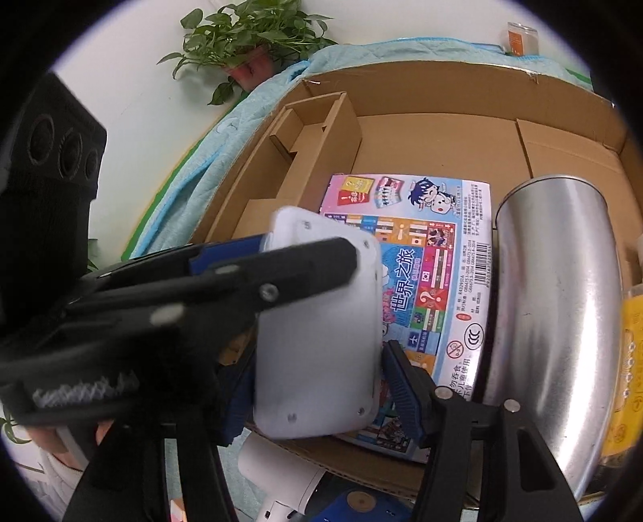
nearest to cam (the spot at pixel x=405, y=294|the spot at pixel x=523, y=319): the spot at pixel x=523, y=319
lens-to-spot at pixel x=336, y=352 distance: 103 mm
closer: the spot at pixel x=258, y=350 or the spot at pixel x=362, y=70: the spot at pixel x=258, y=350
